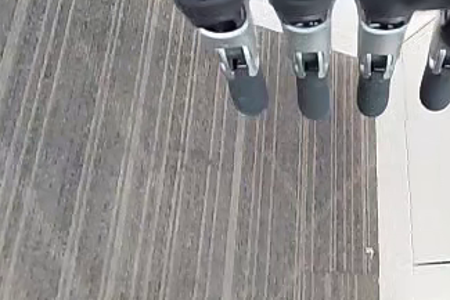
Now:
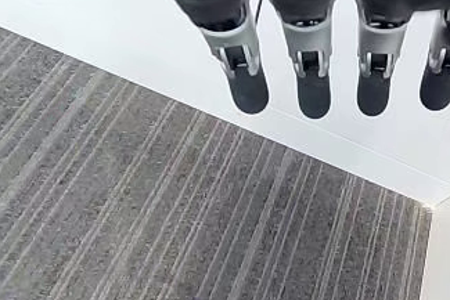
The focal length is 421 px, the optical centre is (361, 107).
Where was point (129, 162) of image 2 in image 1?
[106, 50]
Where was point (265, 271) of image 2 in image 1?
[258, 130]
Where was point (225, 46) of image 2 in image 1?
on the gripper
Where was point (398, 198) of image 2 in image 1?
[348, 58]
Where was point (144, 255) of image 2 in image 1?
[153, 131]
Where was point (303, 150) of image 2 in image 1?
[262, 24]
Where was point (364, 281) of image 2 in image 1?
[336, 127]
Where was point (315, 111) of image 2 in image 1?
on the gripper
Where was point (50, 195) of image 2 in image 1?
[41, 90]
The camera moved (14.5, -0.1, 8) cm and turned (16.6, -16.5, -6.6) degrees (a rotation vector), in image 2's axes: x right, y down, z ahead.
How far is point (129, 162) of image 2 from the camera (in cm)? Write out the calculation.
In image 1: (106, 50)
Lens distortion: small
With the camera's turn undone = (106, 50) rotated by (-16.6, 16.5, 6.6) degrees = (252, 154)
Shift in x = 252 - 129 = 123 px
Pixels from centre = 252 - 361 = -109 px
Depth = (focal length * move right - pixels from centre * move ahead) / shift = (421 * 14.5 - (-109) * 8) / 123 = (6104.5 - (-872)) / 123 = 6976.5 / 123 = 56.7 cm
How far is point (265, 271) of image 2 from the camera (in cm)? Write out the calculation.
In image 1: (258, 130)
Lens distortion: small
With the camera's turn undone = (258, 130) rotated by (-16.6, 16.5, 6.6) degrees = (370, 250)
Shift in x = 370 - 265 = 105 px
Pixels from centre = 370 - 361 = 9 px
Depth = (focal length * move right - pixels from centre * move ahead) / shift = (421 * 14.5 - 9 * 8) / 105 = (6104.5 - 72) / 105 = 6032.5 / 105 = 57.5 cm
